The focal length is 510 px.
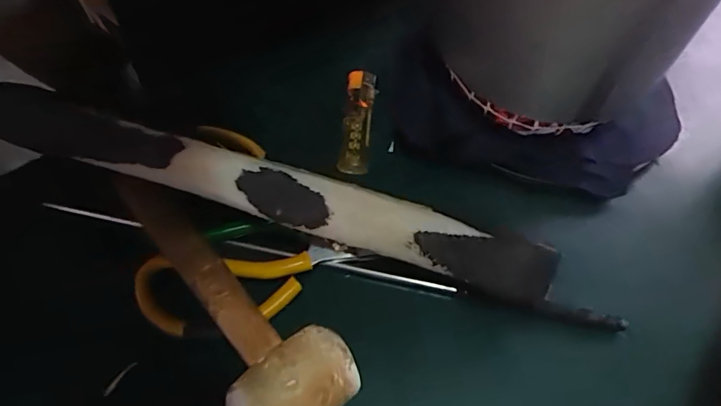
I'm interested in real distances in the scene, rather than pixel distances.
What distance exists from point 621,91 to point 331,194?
0.642 ft

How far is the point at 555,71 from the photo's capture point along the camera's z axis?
0.33 m

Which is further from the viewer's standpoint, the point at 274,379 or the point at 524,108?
the point at 524,108

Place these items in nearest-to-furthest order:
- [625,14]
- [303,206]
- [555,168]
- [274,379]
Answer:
[274,379], [303,206], [625,14], [555,168]

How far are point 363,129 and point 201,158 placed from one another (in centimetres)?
12.8

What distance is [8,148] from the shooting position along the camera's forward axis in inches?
14.90

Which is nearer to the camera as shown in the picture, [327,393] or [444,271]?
[327,393]

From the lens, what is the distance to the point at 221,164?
0.28 metres

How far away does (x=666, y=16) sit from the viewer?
30.6 cm

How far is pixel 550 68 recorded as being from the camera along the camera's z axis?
334mm

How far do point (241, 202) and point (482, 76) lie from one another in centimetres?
18.1

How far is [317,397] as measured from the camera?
0.770ft

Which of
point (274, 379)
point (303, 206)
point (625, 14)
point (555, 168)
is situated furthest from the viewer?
point (555, 168)

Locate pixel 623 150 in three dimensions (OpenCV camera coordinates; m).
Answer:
(0.184, -0.037, 0.363)

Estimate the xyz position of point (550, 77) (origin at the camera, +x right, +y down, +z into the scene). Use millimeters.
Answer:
(122, -81, 334)

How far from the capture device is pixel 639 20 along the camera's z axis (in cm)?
31.2

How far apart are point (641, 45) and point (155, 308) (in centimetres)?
32.4

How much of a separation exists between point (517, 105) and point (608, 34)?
0.07m

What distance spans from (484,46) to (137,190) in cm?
23.9

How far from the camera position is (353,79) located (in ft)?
1.26

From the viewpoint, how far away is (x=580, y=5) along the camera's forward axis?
12.74 inches

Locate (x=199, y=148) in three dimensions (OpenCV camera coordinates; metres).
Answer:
(-0.088, -0.030, 0.279)
